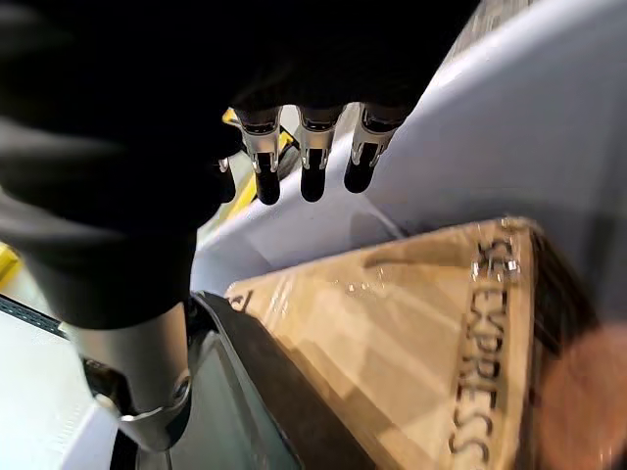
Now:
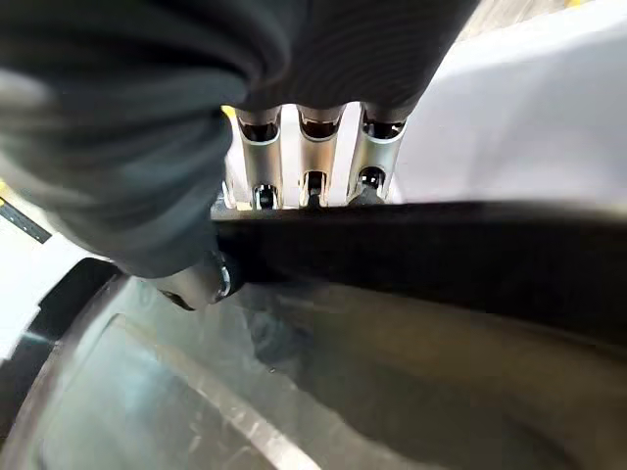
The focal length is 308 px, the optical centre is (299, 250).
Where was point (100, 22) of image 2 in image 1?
on the gripper
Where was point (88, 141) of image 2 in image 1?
on the gripper
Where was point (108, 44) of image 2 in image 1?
on the gripper
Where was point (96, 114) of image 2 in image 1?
on the gripper
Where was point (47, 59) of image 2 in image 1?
on the gripper
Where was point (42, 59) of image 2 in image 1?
on the gripper
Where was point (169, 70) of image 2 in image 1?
on the gripper
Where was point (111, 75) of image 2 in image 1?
on the gripper
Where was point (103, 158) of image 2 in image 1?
on the gripper
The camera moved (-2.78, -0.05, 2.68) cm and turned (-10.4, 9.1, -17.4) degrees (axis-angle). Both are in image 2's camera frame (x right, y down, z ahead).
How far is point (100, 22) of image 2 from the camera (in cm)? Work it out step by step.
Match in image 1: it moves with the camera, so can't triangulate
Estimated depth: about 3.5 cm
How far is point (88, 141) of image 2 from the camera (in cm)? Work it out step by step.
Match in image 1: it moves with the camera, so can't triangulate
Estimated depth: about 4.3 cm
